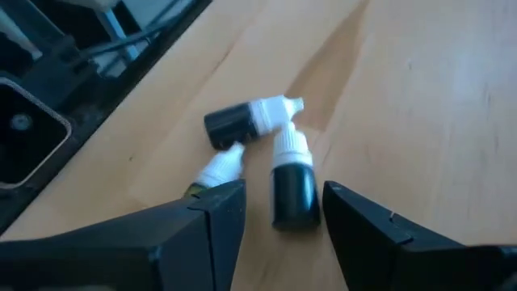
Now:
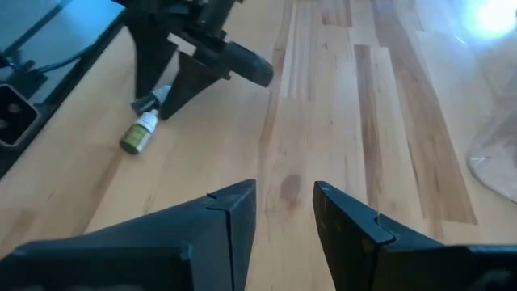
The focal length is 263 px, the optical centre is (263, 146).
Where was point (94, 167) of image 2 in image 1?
hidden
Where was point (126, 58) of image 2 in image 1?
[222, 30]
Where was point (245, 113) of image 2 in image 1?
[470, 187]
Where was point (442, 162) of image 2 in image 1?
out of view
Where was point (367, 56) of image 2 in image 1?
out of view
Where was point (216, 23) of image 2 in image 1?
out of view
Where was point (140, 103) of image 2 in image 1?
[226, 127]
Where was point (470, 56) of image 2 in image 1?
out of view
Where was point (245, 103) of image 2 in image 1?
[469, 155]
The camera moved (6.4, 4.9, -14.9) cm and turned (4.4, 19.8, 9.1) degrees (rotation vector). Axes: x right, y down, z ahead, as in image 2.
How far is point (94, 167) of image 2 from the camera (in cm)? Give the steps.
In image 1: hidden, so can't triangulate
Depth by eye ≈ 23.5 cm
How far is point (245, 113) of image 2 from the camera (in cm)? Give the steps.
In image 1: (470, 187)
Lens distortion: small
Corrected for the turn = (470, 187) rotated by (-4.4, -19.8, -9.1) degrees = (356, 178)
Shift in x = 356 − 245 = 111 px
Pixels from centre = 356 − 263 = 93 px
Depth = (focal length × move right − pixels from centre × move ahead) ÷ shift = (263 × 6.4 − 93 × (-14.9)) ÷ 111 = (1683.2 − (-1385.7)) ÷ 111 = 3068.9 ÷ 111 = 27.6 cm
